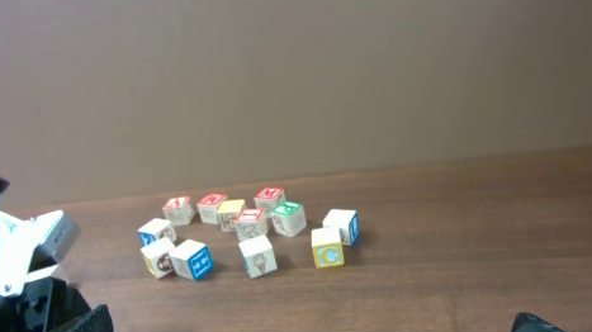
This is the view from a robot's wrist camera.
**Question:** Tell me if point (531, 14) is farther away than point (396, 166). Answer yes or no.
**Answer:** no

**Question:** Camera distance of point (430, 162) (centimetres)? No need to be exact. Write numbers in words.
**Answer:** sixty-one centimetres

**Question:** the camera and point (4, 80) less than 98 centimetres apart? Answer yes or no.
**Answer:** yes

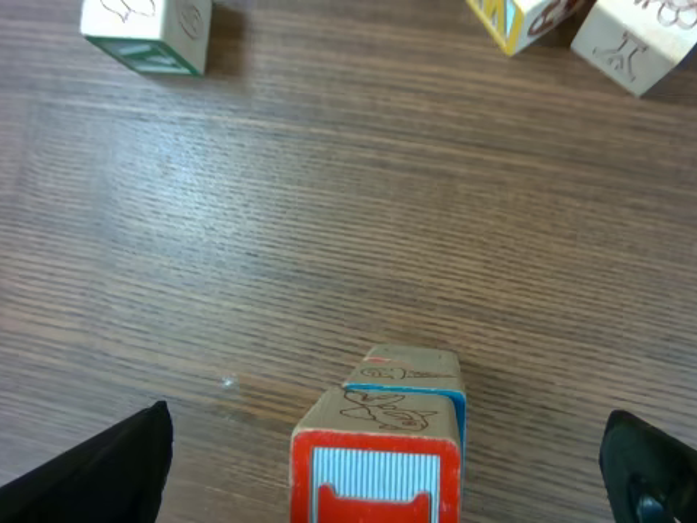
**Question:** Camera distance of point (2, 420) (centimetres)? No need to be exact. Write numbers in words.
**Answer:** twenty centimetres

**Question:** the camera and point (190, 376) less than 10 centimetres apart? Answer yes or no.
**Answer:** no

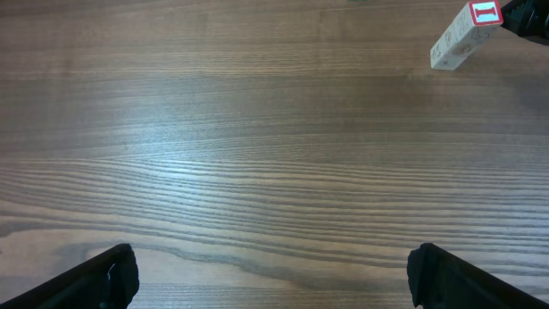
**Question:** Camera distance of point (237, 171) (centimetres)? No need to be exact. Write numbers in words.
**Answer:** thirty-seven centimetres

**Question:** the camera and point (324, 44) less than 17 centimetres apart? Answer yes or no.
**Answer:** no

